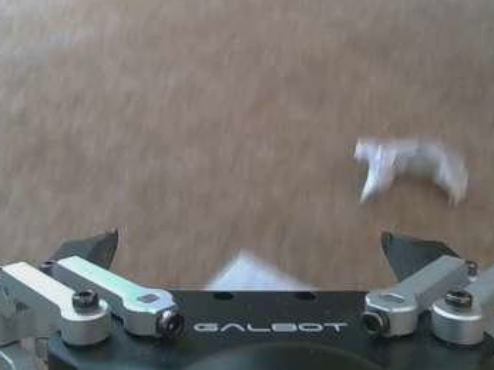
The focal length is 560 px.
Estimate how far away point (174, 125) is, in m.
0.394
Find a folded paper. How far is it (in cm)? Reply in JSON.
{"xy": [252, 271], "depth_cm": 29.7}
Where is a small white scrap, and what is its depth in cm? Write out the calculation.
Location: (412, 167)
Edges: (367, 169), (466, 172)
Size in pixels = √((466 − 367)² + (172 − 169)²) = 99 px
Actual size ≈ 6.2 cm
Depth = focal length × actual size / size in pixels = 560 × 6.2 / 99 = 35.1 cm
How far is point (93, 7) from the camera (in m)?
0.536
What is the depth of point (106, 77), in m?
0.441
